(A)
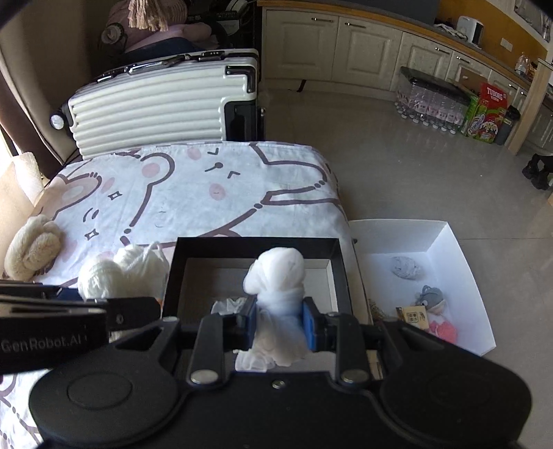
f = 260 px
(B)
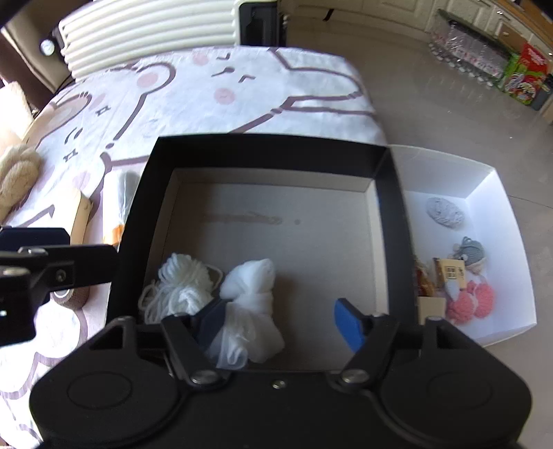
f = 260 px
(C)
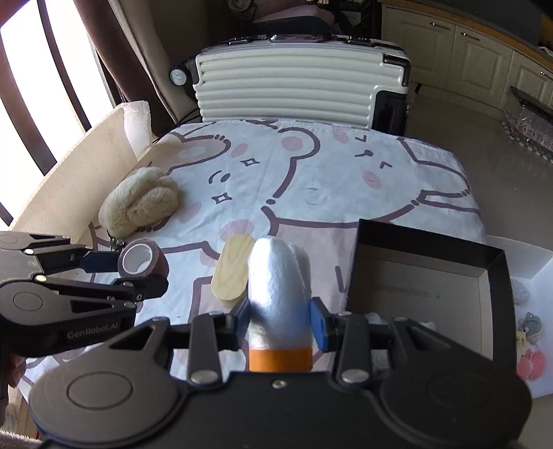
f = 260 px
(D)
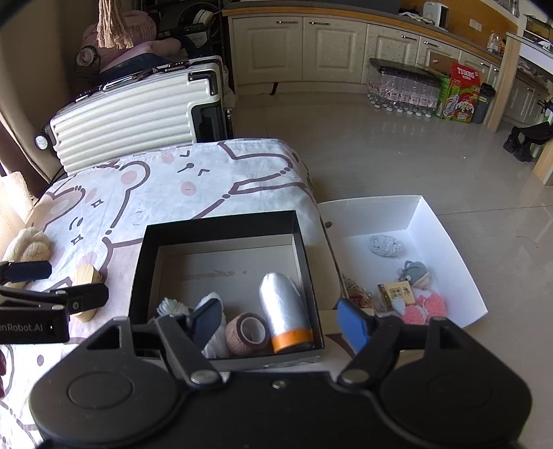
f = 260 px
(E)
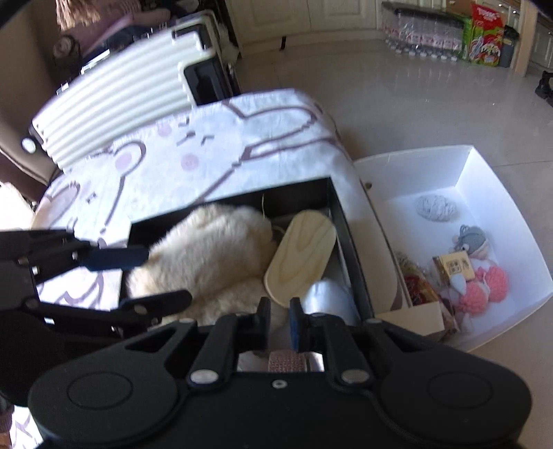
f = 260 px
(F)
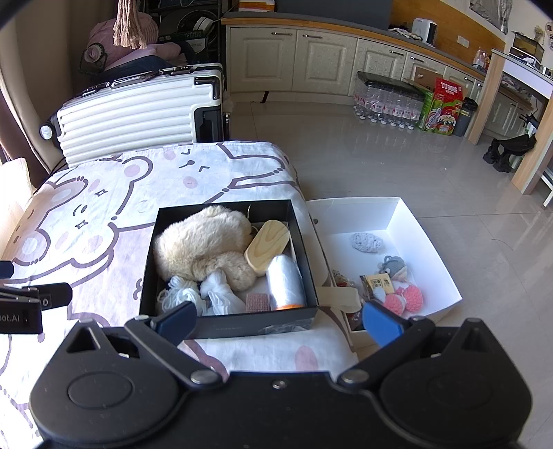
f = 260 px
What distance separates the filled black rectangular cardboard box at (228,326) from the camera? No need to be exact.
about 27 centimetres
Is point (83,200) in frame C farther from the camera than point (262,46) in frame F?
no
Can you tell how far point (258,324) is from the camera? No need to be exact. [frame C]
about 14 centimetres
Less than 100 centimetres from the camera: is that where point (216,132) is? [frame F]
yes
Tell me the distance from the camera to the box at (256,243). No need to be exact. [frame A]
about 32 centimetres
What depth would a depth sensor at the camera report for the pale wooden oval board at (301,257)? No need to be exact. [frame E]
about 22 centimetres
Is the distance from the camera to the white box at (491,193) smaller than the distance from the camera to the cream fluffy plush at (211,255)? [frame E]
no
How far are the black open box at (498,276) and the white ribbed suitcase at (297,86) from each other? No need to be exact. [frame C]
about 50 centimetres
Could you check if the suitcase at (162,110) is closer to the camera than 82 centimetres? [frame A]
yes
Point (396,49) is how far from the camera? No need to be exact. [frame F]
about 113 centimetres
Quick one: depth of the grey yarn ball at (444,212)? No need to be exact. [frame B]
about 41 centimetres
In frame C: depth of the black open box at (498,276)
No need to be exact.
about 23 centimetres
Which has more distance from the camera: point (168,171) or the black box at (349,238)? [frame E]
point (168,171)
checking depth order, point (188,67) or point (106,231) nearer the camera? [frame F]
point (106,231)
